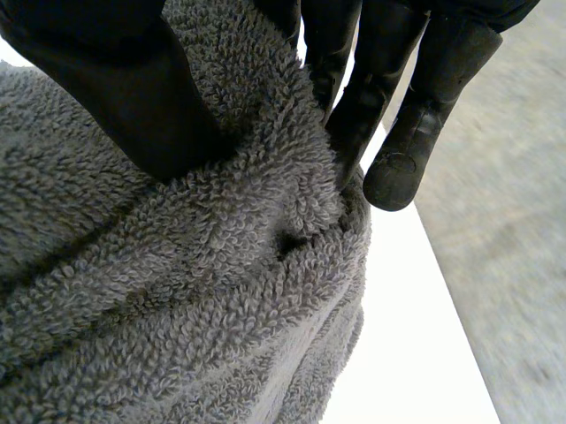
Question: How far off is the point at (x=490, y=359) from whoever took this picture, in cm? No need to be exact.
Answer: 50 centimetres

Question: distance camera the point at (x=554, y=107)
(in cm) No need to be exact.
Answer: 50 centimetres

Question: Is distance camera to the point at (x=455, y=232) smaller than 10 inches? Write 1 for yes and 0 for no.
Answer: 0

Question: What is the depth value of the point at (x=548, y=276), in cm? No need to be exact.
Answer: 47 centimetres

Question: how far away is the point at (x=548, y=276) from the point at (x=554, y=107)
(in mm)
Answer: 242 millimetres

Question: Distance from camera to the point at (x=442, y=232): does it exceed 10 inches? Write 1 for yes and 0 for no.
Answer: 1

